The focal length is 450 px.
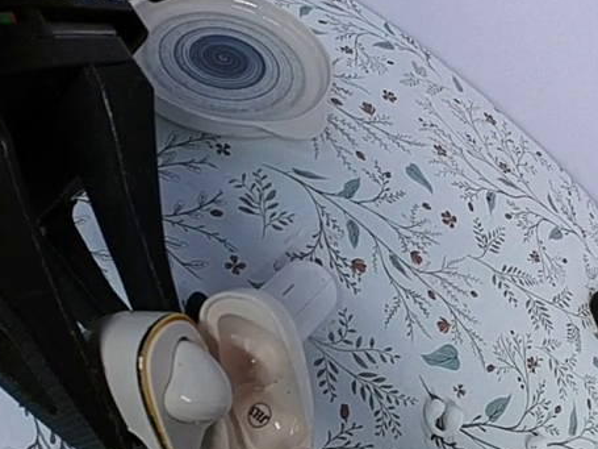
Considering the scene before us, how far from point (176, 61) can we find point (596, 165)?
49.3 centimetres

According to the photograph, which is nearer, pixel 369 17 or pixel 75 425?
pixel 75 425

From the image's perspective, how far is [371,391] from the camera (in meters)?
0.264

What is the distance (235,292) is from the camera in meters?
0.097

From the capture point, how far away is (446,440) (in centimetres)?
26.2

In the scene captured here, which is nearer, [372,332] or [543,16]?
[372,332]

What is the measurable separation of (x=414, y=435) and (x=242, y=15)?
38.4 centimetres

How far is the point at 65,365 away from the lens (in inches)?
2.90

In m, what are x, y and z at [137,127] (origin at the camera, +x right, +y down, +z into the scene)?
(-0.038, -0.023, 0.099)

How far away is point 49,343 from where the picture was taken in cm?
7.2

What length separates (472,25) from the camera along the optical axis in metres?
0.469

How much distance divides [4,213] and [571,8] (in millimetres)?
528

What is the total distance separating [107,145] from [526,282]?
0.377 metres

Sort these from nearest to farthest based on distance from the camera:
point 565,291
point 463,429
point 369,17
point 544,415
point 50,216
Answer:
point 50,216
point 463,429
point 544,415
point 565,291
point 369,17

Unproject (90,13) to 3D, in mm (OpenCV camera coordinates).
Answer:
(-55, -56, 101)

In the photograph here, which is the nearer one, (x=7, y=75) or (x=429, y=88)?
(x=7, y=75)

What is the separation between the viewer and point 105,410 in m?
0.078

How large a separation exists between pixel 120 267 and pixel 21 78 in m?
0.048

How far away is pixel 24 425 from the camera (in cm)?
18.4

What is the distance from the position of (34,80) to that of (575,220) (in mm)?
531

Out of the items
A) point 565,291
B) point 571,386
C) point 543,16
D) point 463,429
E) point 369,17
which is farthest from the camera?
point 369,17

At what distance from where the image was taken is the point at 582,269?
0.414 meters

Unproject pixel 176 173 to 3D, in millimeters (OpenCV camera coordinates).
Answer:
(-83, -35, 296)
